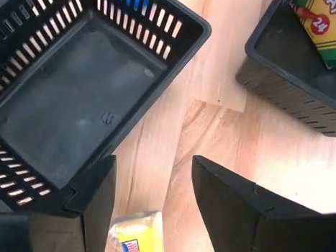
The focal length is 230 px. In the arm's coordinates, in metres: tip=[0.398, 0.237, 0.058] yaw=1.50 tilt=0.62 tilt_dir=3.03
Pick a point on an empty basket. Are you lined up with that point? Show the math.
Empty basket: at (52, 101)
Where the gripper would land if lowered vertically: (147, 171)
Error right in the image ≈ -0.074 m
Error up in the image ≈ 0.053 m
Image right, in the arm's axes = (cos(yaw), sin(yaw)) = (cos(1.50), sin(1.50)) = (0.071, 0.997)
Image up, in the arm's axes = (-sin(yaw), cos(yaw)) = (-0.997, 0.071)
Move = error right × image right + error up × image up = -0.074 × (0.071, 0.997) + 0.053 × (-0.997, 0.071) = (-0.058, -0.070) m
Target = tip + move = (0.398, 0.237) + (-0.058, -0.070) = (0.340, 0.167) m
Distance to move = √((-0.058)² + (-0.070)²) = 0.091 m
Lined up (within 0.02 m)? 0.091 ≥ 0.02, so no
